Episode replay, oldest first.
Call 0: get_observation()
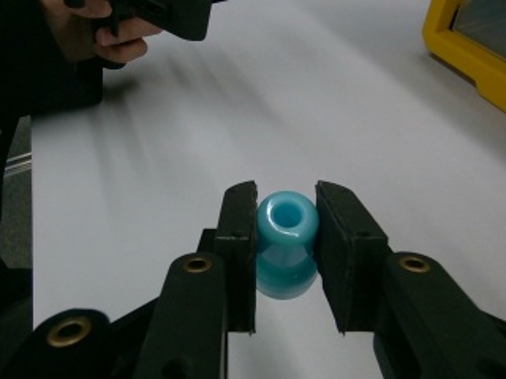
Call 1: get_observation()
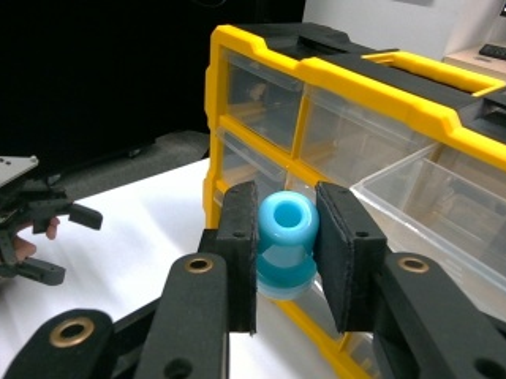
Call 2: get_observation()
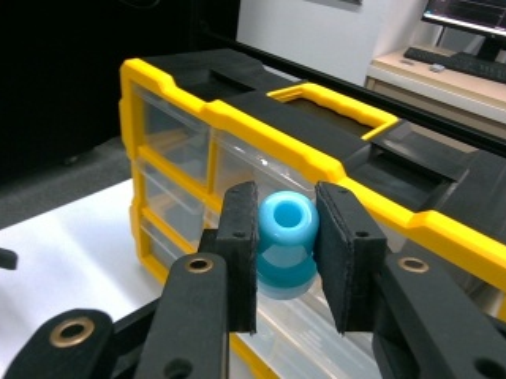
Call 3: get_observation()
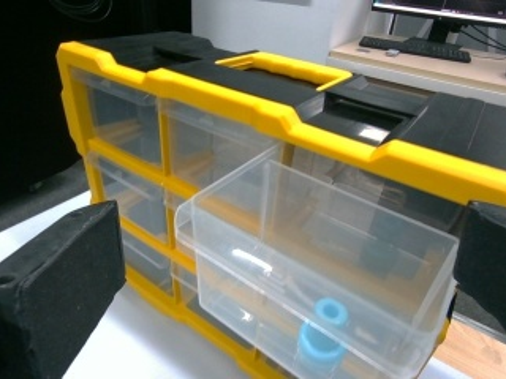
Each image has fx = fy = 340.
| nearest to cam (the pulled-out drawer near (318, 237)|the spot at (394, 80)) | the pulled-out drawer near (318, 237) |
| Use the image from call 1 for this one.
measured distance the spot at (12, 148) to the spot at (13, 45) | 40.2 cm |
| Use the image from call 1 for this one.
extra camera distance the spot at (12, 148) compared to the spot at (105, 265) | 87.4 cm |
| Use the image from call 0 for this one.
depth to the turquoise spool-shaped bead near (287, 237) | 9.2 cm |
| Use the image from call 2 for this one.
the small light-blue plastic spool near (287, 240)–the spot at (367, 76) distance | 141.7 cm |
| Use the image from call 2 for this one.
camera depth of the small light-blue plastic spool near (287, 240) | 9.5 cm |
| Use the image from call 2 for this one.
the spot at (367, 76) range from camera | 135.7 cm |
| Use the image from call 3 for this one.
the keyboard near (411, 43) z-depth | 147.3 cm |
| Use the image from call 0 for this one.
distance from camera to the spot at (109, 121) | 28.2 cm |
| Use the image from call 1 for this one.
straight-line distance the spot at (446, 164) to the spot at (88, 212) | 39.2 cm |
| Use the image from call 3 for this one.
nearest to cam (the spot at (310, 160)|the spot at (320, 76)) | the spot at (310, 160) |
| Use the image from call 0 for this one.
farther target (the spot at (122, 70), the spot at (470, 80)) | the spot at (122, 70) |
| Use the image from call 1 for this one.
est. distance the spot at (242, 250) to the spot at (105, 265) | 46.6 cm |
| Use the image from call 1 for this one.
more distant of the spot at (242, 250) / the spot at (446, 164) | the spot at (446, 164) |
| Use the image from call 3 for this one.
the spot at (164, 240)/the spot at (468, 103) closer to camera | the spot at (468, 103) |
